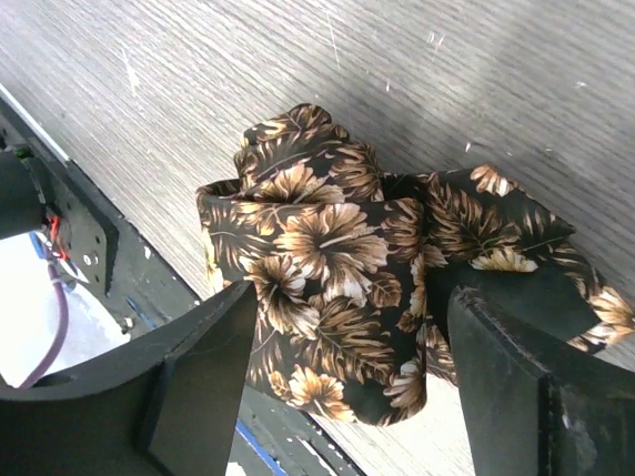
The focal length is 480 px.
**closer to camera: pixel x=133, y=392 or pixel x=265, y=378?**
pixel x=133, y=392

**How far away does pixel x=43, y=463 sit from the point where this was shot (centimeters)? Spell it out.**
six centimetres

**What's the distance to pixel x=280, y=52 from the camera position (centimeters)? Spell it out.**
nineteen centimetres

**Along the viewing direction, how far away is pixel x=9, y=48 (centimeters)? Spell it out.**
thirty-seven centimetres

**What's the camera's distance to pixel x=518, y=388 (centimeters)? Spell it out.**
eight centimetres

**Find the distance between pixel x=43, y=463 and pixel x=9, y=48. (Unit: centimeters) Spell it out.**
forty centimetres

**What's the camera's distance to pixel x=159, y=471 (centimeters)? Spell it out.**
eight centimetres

